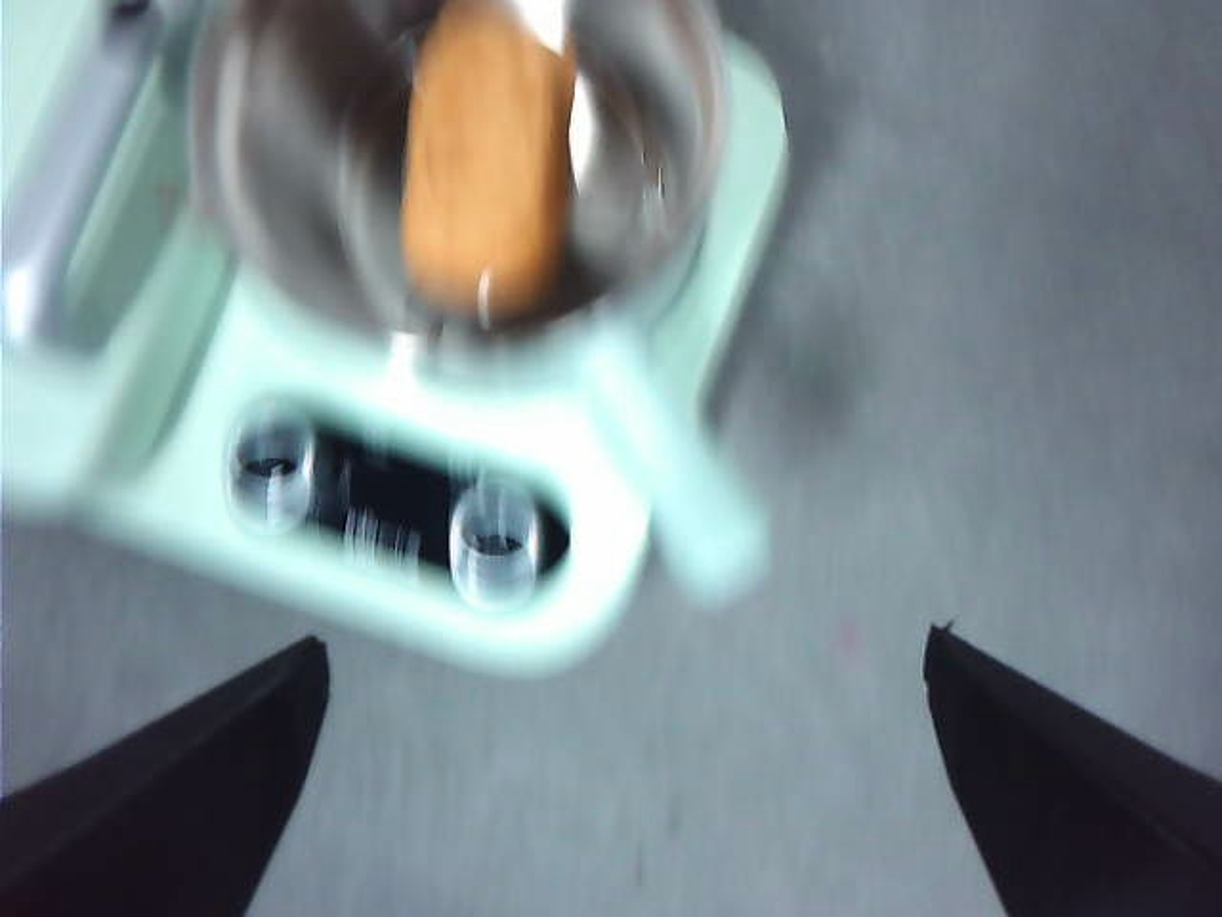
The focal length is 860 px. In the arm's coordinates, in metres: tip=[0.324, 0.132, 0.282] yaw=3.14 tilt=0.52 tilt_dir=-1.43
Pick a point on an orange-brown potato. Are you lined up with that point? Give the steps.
Orange-brown potato: at (487, 157)
Spot straight below the gripper: (670, 607)
Offset right in the picture ≈ -0.050 m
Offset up in the picture ≈ 0.134 m
Picture right, in the arm's axes = (cos(yaw), sin(yaw)) = (cos(3.14), sin(3.14)) = (-1.000, 0.002)
Picture up, in the arm's axes = (-sin(yaw), cos(yaw)) = (-0.002, -1.000)
Move = offset right * picture right + offset up * picture up = -0.050 * (-1.000, 0.002) + 0.134 * (-0.002, -1.000) = (0.050, -0.134) m
Goal = tip + move = (0.324, 0.132) + (0.050, -0.134) = (0.374, -0.002) m
Distance to move = sqrt(0.050^2 + (-0.134)^2) = 0.143 m
Lined up (within 0.02 m)? 0.143 >= 0.02, so no
